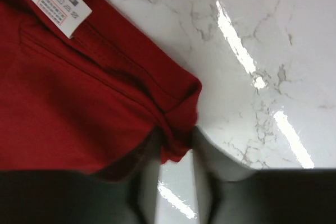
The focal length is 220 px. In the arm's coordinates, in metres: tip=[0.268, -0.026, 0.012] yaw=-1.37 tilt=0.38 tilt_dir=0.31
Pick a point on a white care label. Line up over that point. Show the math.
White care label: pixel (59, 1)
Going straight down, the gripper lands at: (175, 130)
Error right in the picture ≈ -0.058 m
Error up in the picture ≈ 0.081 m
Picture right, in the arm's axes = (cos(yaw), sin(yaw)) = (cos(-1.37), sin(-1.37)) = (0.199, -0.980)
Picture up, in the arm's axes = (-sin(yaw), cos(yaw)) = (0.980, 0.199)
Move = error right × picture right + error up × picture up = -0.058 × (0.199, -0.980) + 0.081 × (0.980, 0.199) = (0.068, 0.073) m
Goal = tip + move = (0.268, -0.026) + (0.068, 0.073) = (0.336, 0.047) m
Distance to move = √(0.068² + 0.073²) = 0.100 m
Already lined up (within 0.02 m)? 0.100 ≥ 0.02, so no
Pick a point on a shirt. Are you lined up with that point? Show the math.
Shirt: pixel (177, 119)
Going straight down, the gripper lands at: (175, 130)
Error right in the picture ≈ 0.001 m
Error up in the picture ≈ 0.011 m
Picture right, in the arm's axes = (cos(yaw), sin(yaw)) = (cos(-1.37), sin(-1.37)) = (0.199, -0.980)
Picture up, in the arm's axes = (-sin(yaw), cos(yaw)) = (0.980, 0.199)
Move = error right × picture right + error up × picture up = 0.001 × (0.199, -0.980) + 0.011 × (0.980, 0.199) = (0.011, 0.001) m
Goal = tip + move = (0.268, -0.026) + (0.011, 0.001) = (0.279, -0.025) m
Distance to move = √(0.011² + 0.001²) = 0.011 m
Lined up (within 0.02 m)? 0.011 < 0.02, so yes
